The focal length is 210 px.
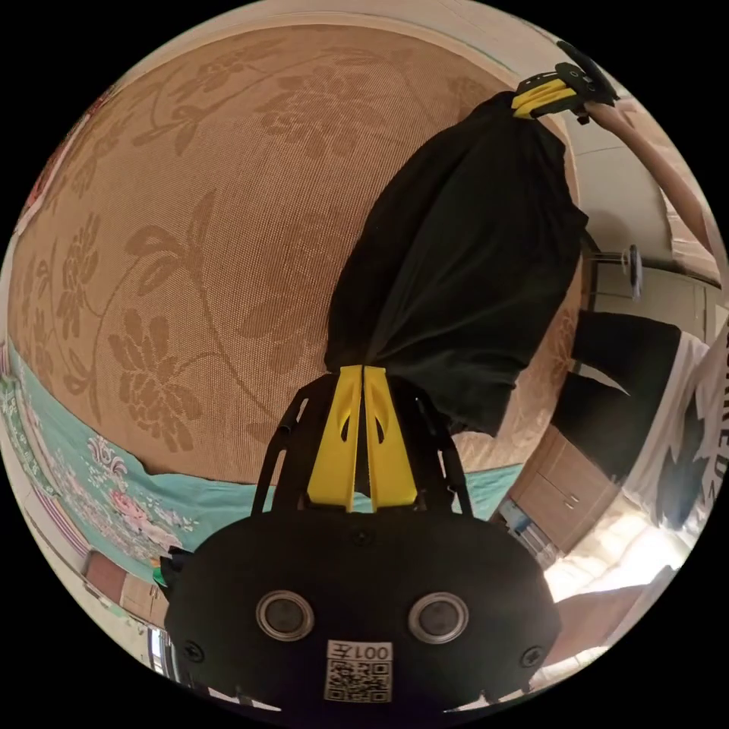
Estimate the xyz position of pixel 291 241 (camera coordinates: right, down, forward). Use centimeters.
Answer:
(-6.8, -11.2, 16.0)

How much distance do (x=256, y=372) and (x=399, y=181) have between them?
23.0cm

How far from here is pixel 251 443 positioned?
8.20 inches

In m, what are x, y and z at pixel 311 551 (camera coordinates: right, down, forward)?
(-0.015, 0.047, 0.041)

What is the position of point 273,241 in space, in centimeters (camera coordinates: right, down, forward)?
(-8.4, -11.2, 15.7)

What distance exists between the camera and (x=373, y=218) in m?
0.167

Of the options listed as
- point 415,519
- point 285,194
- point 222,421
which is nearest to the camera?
point 415,519

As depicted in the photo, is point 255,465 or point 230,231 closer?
point 230,231

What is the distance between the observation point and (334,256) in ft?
0.564

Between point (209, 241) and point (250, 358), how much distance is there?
0.120m

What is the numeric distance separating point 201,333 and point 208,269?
0.199 ft

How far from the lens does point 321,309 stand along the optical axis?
0.185 meters

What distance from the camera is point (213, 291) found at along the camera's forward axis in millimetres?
158

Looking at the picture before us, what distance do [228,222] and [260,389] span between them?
0.164 m

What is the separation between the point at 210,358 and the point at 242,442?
99mm

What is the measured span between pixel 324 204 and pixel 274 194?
0.048 metres

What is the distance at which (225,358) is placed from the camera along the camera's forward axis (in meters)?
0.178

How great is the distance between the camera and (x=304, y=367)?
196mm

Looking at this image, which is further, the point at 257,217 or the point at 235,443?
the point at 235,443

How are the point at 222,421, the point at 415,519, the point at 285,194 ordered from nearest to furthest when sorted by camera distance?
the point at 415,519, the point at 285,194, the point at 222,421

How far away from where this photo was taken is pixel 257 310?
17.2cm

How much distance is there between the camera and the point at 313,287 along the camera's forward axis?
6.95 inches

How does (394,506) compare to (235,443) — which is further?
(235,443)
